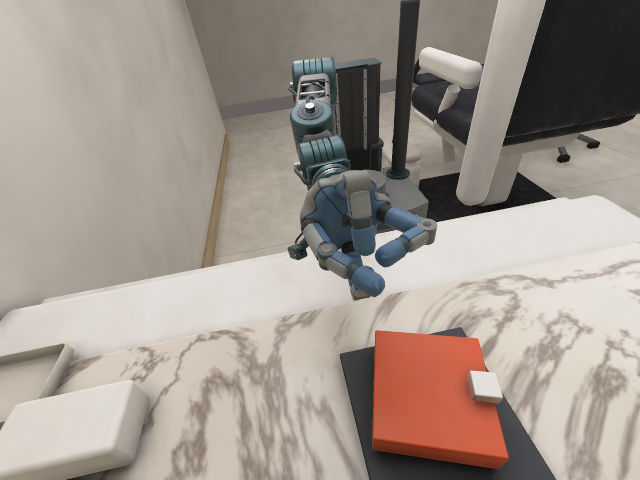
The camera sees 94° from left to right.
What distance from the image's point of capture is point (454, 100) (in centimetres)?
172.0

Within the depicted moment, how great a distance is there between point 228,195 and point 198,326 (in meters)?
2.384

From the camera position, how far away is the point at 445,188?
2.400 m

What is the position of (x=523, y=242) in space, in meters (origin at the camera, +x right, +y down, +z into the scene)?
(0.431, 0.005, 0.638)

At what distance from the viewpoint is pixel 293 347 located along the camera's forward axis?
0.493 metres

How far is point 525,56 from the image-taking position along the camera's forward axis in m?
1.071

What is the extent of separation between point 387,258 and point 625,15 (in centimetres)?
149.5

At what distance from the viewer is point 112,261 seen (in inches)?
40.65

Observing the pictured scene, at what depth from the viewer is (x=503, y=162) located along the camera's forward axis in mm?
1926

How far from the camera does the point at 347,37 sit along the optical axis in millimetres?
4701

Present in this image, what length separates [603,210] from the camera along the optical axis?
0.687 m

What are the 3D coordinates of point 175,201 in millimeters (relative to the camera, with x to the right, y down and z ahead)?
(-813, -217, 1692)

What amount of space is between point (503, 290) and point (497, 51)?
991mm

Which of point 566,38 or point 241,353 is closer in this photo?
point 241,353

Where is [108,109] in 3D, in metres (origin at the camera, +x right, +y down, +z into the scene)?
(-0.838, -0.517, 1.193)

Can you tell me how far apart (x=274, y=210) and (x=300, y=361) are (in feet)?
6.976

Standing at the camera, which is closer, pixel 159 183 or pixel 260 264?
pixel 260 264

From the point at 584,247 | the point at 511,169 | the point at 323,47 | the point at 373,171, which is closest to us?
the point at 584,247

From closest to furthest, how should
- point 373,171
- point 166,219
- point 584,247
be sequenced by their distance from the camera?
point 584,247, point 373,171, point 166,219

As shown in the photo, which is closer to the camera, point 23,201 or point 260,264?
point 260,264

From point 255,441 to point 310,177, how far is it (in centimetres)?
36.1

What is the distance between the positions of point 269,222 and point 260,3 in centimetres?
373.1

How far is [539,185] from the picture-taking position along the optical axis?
94.47 inches
